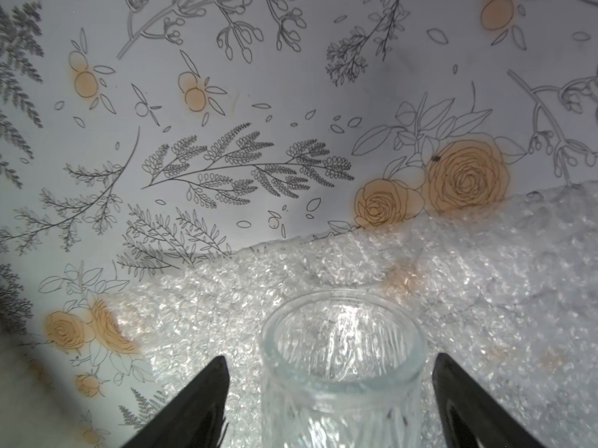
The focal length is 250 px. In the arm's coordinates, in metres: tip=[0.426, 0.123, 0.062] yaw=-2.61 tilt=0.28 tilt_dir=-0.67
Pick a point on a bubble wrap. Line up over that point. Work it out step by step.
Bubble wrap: at (542, 290)
Where the gripper would land: (338, 304)
Offset right in the image ~ 0.105 m
Offset up in the image ~ 0.013 m
Image right, in the arm's axes = (cos(yaw), sin(yaw)) = (cos(-2.61), sin(-2.61)) = (-0.862, -0.507)
Image up, in the arm's axes = (-sin(yaw), cos(yaw)) = (0.507, -0.862)
Move = offset right * image right + offset up * image up = 0.105 * (-0.862, -0.507) + 0.013 * (0.507, -0.862) = (-0.084, -0.064) m
New position = tip + move = (0.426, 0.123) + (-0.084, -0.064) = (0.342, 0.059) m
Length of the move = sqrt((-0.084)**2 + (-0.064)**2) = 0.106 m
Lined up before the move (within 0.02 m)? 0.106 >= 0.02, so no
